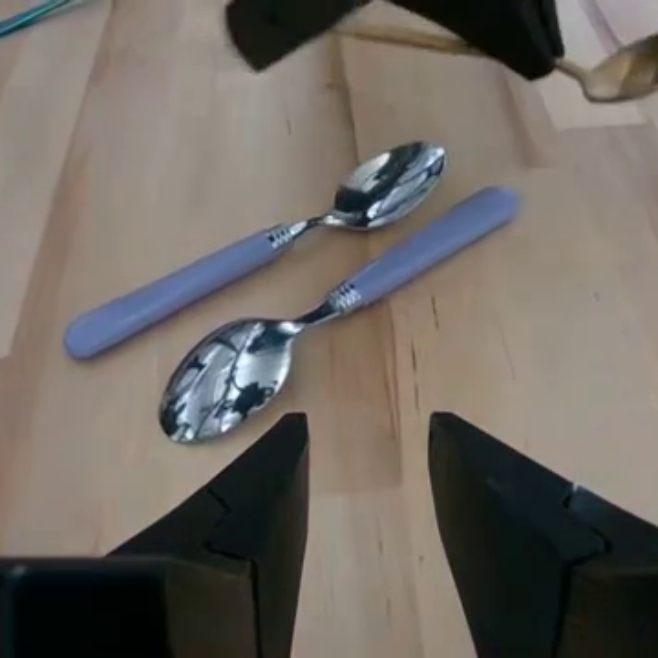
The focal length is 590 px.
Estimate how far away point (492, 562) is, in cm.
7.9
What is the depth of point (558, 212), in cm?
24.7
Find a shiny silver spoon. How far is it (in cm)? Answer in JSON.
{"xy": [229, 375], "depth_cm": 20.5}
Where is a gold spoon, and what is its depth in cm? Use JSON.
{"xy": [651, 61], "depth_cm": 20.8}
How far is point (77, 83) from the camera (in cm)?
32.3
